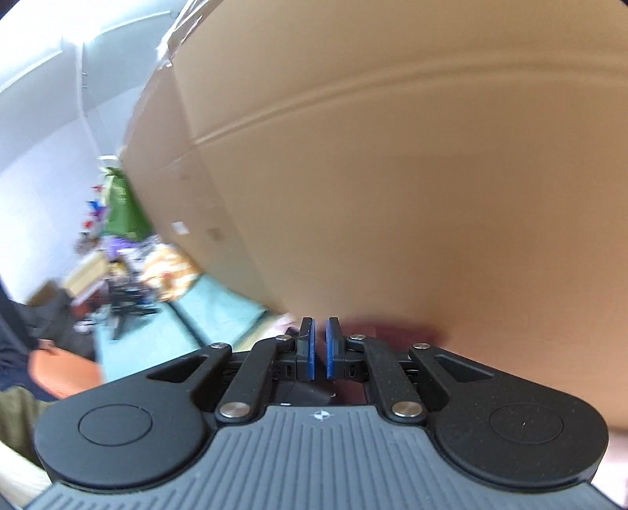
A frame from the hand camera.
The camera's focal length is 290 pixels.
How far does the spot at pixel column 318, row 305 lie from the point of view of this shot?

About 15.3 inches.

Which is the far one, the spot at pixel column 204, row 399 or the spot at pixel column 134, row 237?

The spot at pixel column 134, row 237.

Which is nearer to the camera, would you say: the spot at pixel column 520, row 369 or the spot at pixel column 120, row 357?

The spot at pixel column 520, row 369.

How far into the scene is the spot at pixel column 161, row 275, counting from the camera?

About 34.3 inches.

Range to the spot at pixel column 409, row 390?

About 2.6 inches.

